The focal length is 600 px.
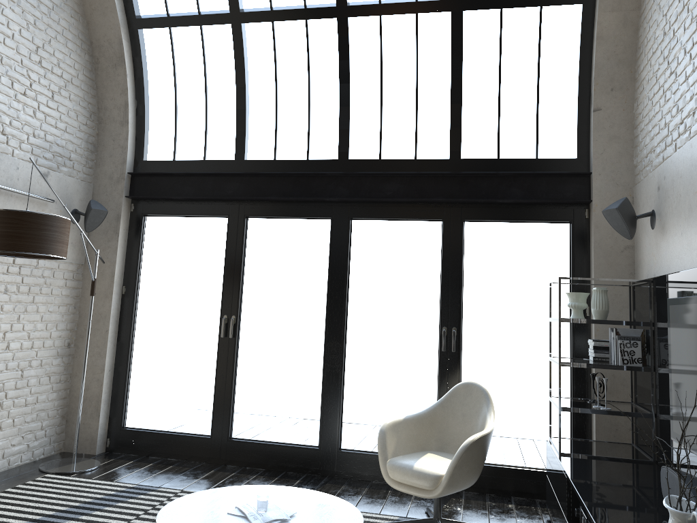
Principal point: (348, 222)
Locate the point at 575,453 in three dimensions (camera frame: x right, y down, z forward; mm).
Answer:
(1470, 1499, 3901)

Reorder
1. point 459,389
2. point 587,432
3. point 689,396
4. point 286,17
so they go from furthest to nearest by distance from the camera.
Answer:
1. point 286,17
2. point 587,432
3. point 459,389
4. point 689,396

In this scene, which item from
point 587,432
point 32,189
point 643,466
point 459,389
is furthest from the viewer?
point 32,189

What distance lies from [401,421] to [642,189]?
2.51 metres

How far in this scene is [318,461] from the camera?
518 cm

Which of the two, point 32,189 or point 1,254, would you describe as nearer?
point 1,254

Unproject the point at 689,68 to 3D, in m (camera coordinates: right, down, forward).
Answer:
(2.03, -0.92, 3.59)

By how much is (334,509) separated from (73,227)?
3.71 metres

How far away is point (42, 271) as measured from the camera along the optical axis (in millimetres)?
5242

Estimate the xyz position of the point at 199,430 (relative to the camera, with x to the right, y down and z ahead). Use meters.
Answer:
(-1.67, 2.34, 6.76)

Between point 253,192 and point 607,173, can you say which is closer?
point 607,173

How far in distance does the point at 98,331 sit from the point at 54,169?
5.06 ft

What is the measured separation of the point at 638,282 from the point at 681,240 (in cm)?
55

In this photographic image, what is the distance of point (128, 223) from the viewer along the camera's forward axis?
19.4 ft

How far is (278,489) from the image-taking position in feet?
12.1

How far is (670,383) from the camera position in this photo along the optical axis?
3339 millimetres

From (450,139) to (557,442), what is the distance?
2.60 meters

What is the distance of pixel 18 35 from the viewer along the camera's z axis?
493 cm

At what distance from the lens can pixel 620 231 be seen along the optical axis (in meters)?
4.32

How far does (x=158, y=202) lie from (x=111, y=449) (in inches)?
92.4

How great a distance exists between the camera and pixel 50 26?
529 centimetres

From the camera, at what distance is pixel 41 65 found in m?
5.19

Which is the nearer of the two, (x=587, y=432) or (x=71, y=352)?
(x=587, y=432)
